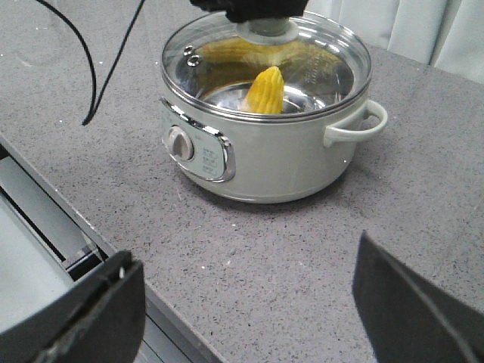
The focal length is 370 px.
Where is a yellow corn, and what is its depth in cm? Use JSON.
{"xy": [265, 96], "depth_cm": 45.5}
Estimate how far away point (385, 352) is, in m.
0.095
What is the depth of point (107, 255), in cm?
44.8
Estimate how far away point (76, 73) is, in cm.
66.1
